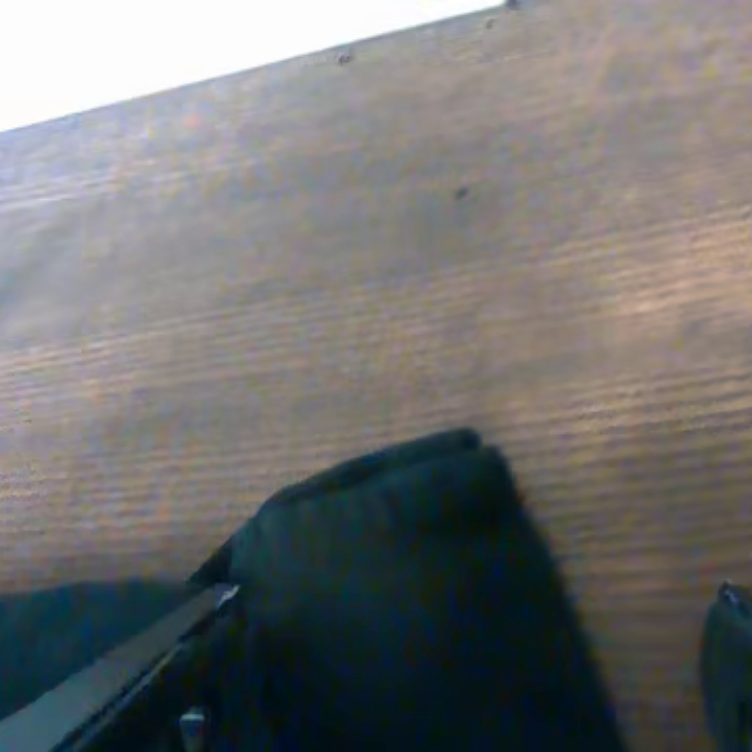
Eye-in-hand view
Q1. What's the sideways correction so the jaws line up with the long black fabric garment at (420, 654)? I need it in cm.
A1. 1 cm to the left

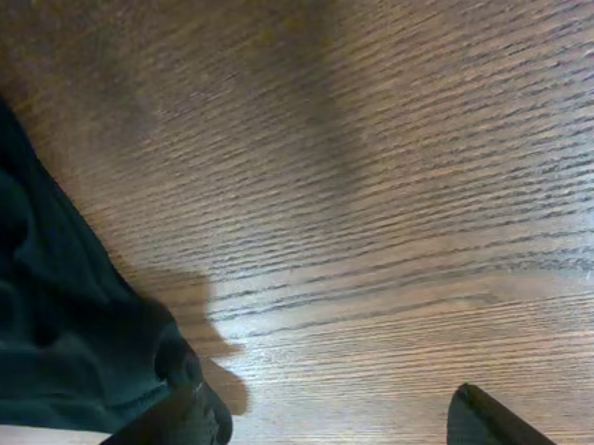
Q2. What's the sideways correction so the jaws line up with the long black fabric garment at (37, 347)?
a: 12 cm to the right
b: 12 cm to the left
A2. b: 12 cm to the left

